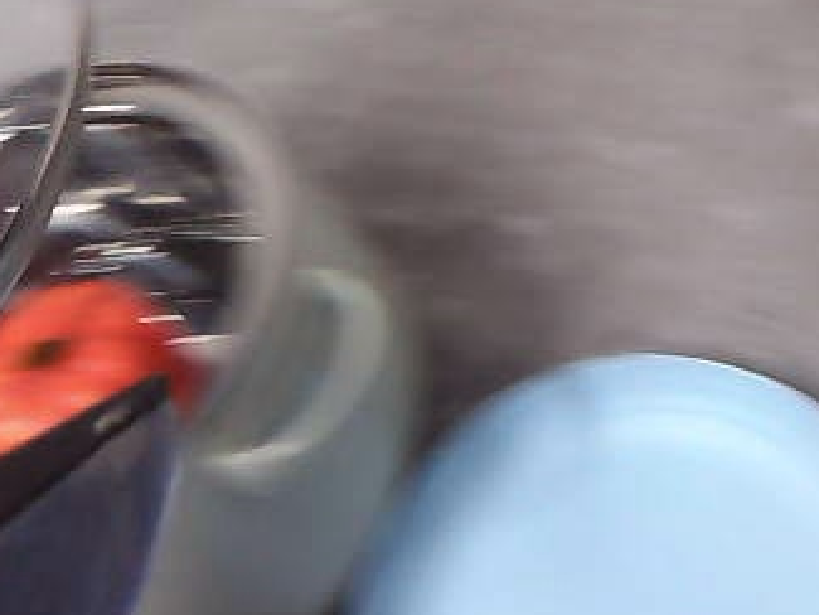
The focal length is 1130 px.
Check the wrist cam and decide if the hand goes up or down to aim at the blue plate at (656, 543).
down
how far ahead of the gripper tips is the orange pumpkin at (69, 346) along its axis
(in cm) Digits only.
24.8
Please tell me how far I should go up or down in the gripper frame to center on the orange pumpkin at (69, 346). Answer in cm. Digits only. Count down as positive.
13.1
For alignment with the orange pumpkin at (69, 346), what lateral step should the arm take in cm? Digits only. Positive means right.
-16.7
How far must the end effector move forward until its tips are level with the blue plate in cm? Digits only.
21.3
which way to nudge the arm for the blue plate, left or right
right
